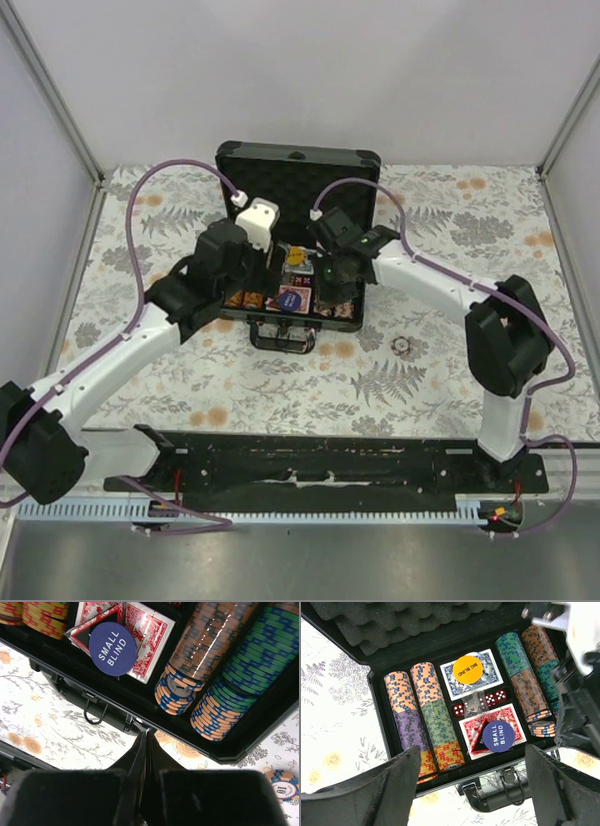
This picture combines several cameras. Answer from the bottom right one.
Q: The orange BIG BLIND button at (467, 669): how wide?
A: 0.049 m
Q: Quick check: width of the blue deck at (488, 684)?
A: 0.061 m
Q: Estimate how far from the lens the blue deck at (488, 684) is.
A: 0.342 m
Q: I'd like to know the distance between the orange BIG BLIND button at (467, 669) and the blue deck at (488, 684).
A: 0.041 m
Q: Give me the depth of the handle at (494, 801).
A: 0.314 m
